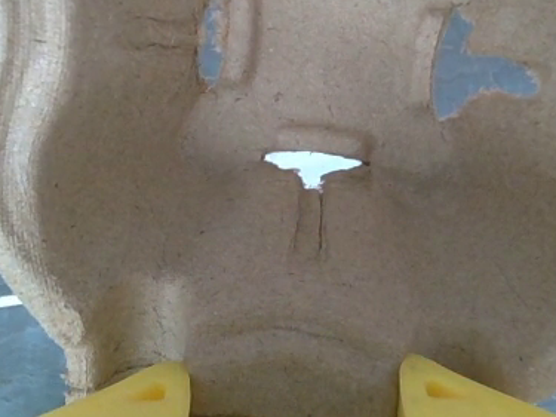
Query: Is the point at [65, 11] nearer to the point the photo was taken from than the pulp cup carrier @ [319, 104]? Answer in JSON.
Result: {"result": true}
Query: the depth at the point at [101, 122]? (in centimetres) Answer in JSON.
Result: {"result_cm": 9.0}
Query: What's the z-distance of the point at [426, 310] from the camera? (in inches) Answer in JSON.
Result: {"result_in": 3.7}
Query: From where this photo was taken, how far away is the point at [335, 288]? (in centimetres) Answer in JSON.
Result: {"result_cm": 9.3}
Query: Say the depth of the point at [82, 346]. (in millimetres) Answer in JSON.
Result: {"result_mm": 91}
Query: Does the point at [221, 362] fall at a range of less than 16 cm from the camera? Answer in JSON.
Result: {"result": true}
